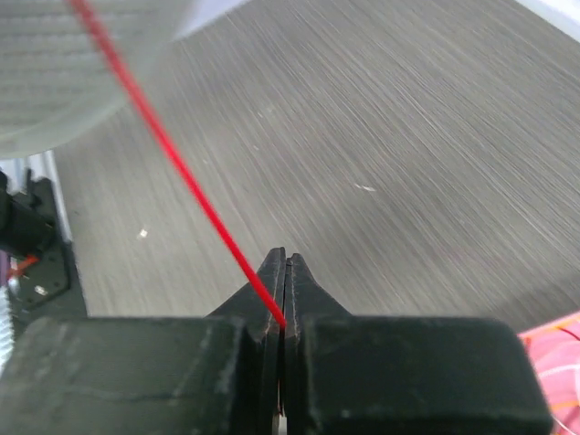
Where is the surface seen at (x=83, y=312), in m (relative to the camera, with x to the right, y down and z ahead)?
(-0.258, 0.119, 0.444)

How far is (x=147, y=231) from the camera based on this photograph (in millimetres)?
472

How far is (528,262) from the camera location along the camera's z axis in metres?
0.354

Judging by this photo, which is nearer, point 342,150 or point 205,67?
point 342,150

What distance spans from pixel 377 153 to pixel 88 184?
42.0 centimetres

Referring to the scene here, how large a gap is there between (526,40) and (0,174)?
67.4 cm

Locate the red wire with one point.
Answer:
[163,143]

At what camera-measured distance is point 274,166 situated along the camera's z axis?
467mm

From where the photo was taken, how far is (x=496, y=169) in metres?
0.399

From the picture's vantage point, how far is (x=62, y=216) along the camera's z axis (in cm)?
51.7

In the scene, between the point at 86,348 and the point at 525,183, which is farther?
the point at 525,183

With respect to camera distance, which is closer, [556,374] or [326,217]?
[556,374]

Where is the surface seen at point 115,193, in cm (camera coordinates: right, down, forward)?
(-25.0, -3.5, 51.1)

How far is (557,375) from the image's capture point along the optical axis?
0.307 metres

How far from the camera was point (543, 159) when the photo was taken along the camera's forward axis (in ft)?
1.286

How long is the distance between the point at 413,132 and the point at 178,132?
331mm

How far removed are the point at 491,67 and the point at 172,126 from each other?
1.474 ft

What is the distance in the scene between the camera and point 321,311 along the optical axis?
8.5 cm
